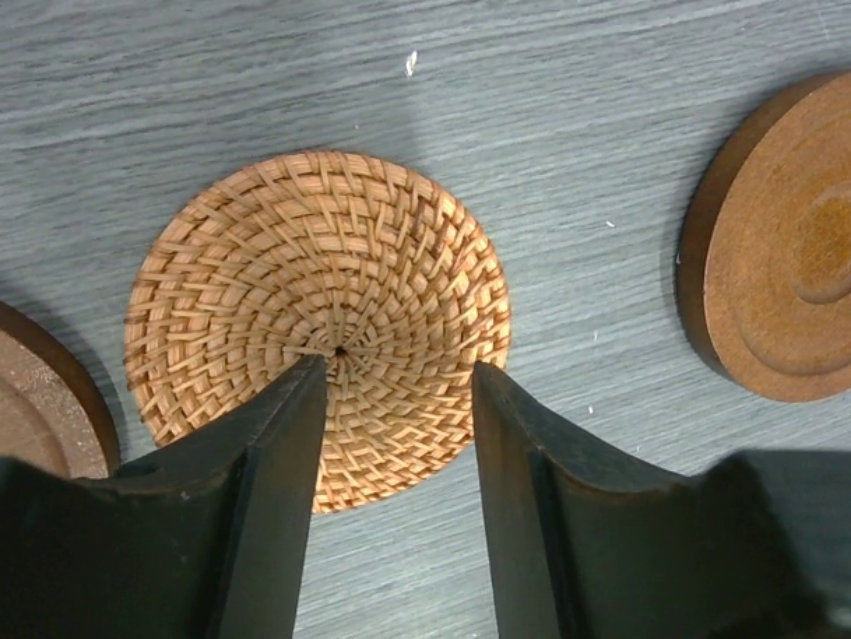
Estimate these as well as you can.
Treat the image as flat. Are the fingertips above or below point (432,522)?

above

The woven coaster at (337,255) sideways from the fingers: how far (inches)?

0.6 in left

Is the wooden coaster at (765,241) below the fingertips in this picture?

no

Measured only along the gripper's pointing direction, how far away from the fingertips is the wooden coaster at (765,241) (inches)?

approx. 1.6 in

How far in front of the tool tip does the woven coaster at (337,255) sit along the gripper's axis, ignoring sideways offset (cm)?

approx. 1.8 cm

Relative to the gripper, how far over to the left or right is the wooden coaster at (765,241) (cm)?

11.4 cm right

